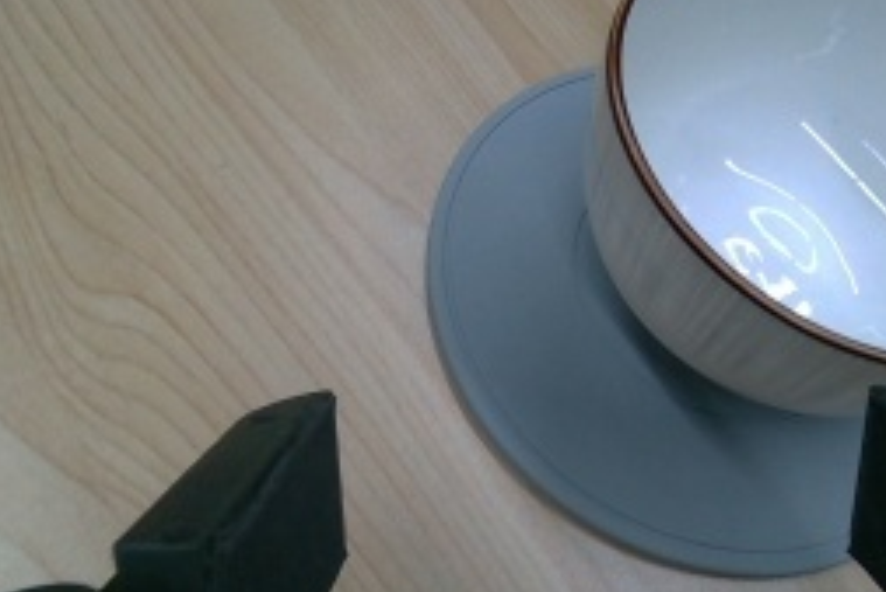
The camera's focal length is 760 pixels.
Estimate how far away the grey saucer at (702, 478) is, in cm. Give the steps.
Real size ~ 13.8 cm
Edges: (462, 155), (782, 572)
Apparent size = sqrt((782 - 462)**2 + (572 - 155)**2) = 526 px
Distance = focal length * real size / apparent size = 760 * 13.8 / 526 = 19.9 cm
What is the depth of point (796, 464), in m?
0.196
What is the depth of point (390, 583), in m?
0.166
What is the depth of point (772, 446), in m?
0.196
